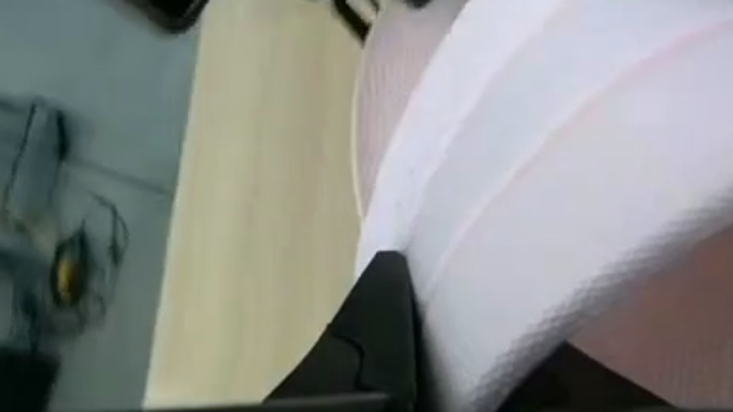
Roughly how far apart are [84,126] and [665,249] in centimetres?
291.1

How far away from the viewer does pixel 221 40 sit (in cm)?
50.9

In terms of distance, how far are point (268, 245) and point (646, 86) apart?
345mm

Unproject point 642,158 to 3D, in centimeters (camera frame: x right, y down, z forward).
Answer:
(3.3, -0.6, 7.2)

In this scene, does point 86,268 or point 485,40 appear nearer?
point 485,40

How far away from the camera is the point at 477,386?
2.98 inches

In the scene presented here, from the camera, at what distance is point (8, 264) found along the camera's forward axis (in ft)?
8.09

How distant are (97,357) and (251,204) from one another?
202.4 centimetres

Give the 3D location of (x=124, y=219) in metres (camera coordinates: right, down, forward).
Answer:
(-0.905, 0.048, 2.296)

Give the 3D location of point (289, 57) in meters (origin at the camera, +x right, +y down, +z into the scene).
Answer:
(-0.057, -0.110, 0.449)

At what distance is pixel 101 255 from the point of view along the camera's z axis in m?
2.33

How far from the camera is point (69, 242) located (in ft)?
8.02

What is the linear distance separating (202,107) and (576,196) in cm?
46.0

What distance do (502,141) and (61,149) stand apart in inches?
118.34

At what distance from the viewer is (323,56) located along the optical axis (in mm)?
426

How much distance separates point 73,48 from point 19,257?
3.525ft

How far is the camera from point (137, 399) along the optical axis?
1.99m

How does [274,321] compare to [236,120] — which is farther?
[236,120]

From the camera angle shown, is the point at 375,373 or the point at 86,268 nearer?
the point at 375,373

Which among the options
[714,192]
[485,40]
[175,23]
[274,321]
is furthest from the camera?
[274,321]

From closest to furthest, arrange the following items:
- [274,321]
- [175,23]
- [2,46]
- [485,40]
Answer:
[485,40], [175,23], [274,321], [2,46]

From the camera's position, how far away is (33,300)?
8.166 feet

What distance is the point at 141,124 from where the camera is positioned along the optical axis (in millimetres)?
2391
